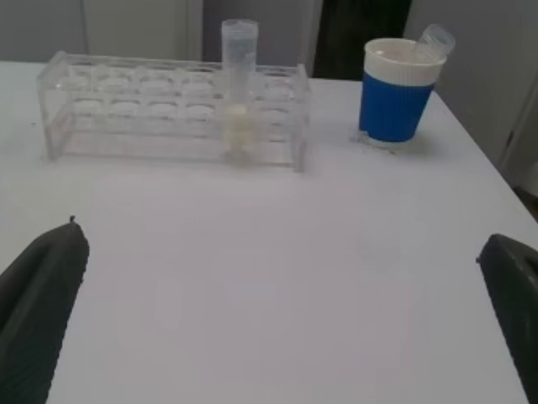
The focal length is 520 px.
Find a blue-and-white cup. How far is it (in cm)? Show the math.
Position in the image: (406, 63)
Endpoints: (397, 142), (407, 40)
Apparent size = sqrt((407 - 397)**2 + (142 - 40)**2) = 102 px
Physical size ~ 10.0 cm
Depth = focal length * physical size / apparent size = 520 * 10.0 / 102 = 51.0 cm
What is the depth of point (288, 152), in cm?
50.9
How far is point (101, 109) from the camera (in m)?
0.469
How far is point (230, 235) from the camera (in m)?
0.407
